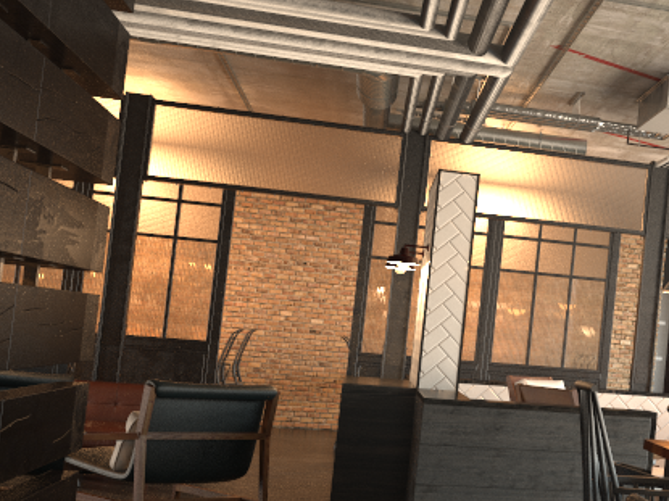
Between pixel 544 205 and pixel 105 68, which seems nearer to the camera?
pixel 105 68

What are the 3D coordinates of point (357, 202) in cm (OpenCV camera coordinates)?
(18, -38, 1129)

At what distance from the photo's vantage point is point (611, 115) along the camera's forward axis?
11.3 metres

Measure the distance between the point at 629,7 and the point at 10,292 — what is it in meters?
3.92

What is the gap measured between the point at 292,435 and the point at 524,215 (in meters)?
4.58

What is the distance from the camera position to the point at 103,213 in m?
6.63

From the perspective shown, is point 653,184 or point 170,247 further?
point 170,247

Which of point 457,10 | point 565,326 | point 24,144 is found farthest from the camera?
point 565,326

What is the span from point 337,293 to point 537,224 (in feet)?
13.6

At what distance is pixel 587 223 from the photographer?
37.0ft

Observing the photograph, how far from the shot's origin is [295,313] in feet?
52.7

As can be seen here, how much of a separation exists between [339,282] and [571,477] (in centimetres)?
917

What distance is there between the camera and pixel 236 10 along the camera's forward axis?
7747mm

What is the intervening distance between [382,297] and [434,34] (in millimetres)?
5047

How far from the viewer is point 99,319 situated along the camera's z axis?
12365 mm

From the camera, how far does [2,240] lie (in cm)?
499

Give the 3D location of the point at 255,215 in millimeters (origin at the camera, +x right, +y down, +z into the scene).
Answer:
(-776, -381, 16118)

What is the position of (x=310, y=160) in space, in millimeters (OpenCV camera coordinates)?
(-158, -699, 11344)

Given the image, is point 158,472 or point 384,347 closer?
point 158,472

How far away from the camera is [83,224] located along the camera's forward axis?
20.3ft

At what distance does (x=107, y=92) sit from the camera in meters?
6.64

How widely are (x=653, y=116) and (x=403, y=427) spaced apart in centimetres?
312

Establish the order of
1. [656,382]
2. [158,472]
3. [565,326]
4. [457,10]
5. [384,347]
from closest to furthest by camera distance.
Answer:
1. [457,10]
2. [158,472]
3. [384,347]
4. [565,326]
5. [656,382]
